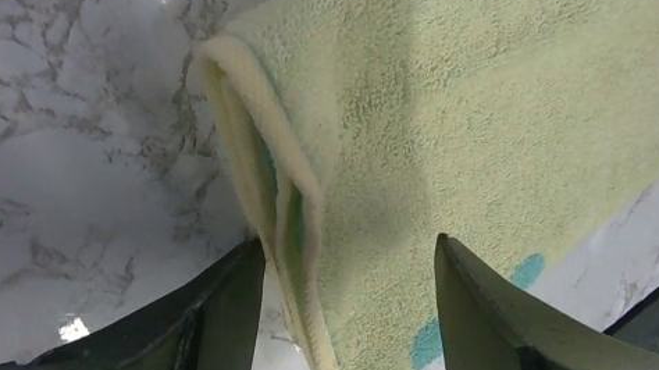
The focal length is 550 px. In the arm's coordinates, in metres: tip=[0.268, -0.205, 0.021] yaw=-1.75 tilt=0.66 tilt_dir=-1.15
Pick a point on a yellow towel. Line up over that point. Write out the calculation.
Yellow towel: pixel (497, 82)
Where the gripper would land: (345, 249)
Error right in the picture ~ 0.047 m
Error up in the picture ~ 0.040 m
Picture right, in the arm's axes = (cos(yaw), sin(yaw)) = (cos(-1.75), sin(-1.75)) = (-0.178, -0.984)
Picture up, in the arm's axes = (-sin(yaw), cos(yaw)) = (0.984, -0.178)
Move = error right * picture right + error up * picture up = 0.047 * (-0.178, -0.984) + 0.040 * (0.984, -0.178) = (0.031, -0.053) m
Target = tip + move = (0.268, -0.205) + (0.031, -0.053) = (0.299, -0.258) m
Length of the move = sqrt(0.031**2 + (-0.053)**2) = 0.061 m
Already lined up (within 0.02 m)? 0.061 >= 0.02, so no
